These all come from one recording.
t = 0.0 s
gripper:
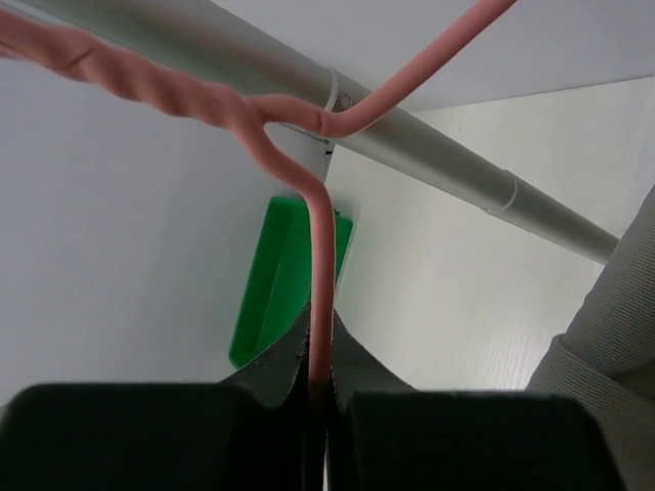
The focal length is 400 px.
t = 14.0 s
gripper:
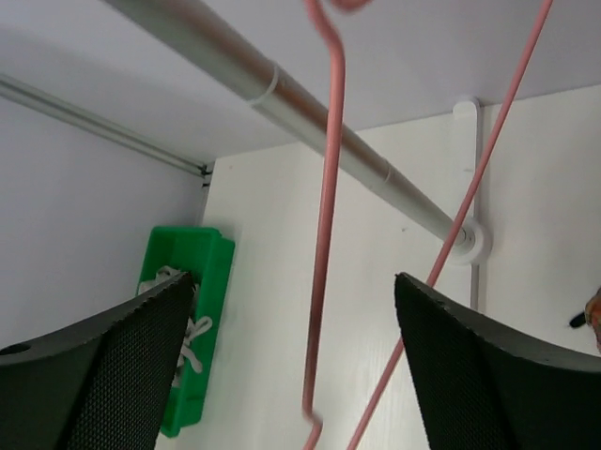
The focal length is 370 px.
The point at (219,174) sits 82.0 centimetres from the camera.
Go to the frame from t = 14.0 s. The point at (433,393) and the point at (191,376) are 61.9 centimetres apart.
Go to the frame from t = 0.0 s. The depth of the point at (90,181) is 68.9 centimetres.
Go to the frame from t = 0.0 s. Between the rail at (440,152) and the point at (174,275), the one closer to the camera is the rail at (440,152).
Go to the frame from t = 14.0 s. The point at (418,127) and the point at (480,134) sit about 9.2 centimetres from each other.
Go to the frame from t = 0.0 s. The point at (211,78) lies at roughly 10.9 centimetres from the camera.
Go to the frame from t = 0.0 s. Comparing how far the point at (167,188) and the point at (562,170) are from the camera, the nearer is the point at (562,170).
